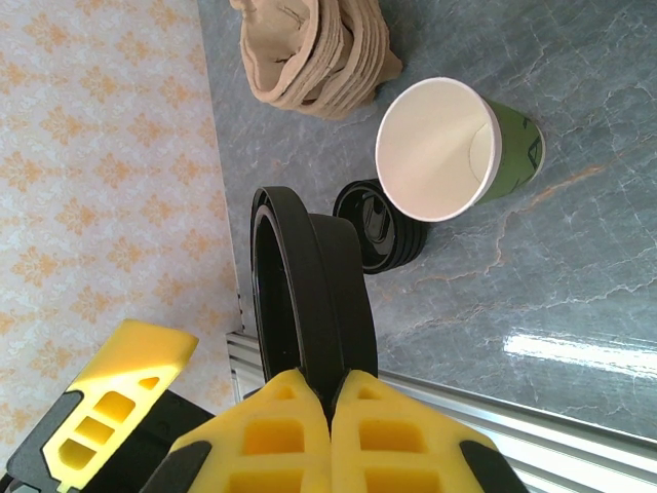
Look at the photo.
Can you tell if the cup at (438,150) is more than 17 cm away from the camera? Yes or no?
Yes.
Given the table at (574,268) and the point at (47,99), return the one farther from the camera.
The point at (47,99).
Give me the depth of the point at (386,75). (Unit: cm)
37.1 cm.
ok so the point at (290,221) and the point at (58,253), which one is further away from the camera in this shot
The point at (58,253).
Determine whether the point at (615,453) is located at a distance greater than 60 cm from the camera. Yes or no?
No.
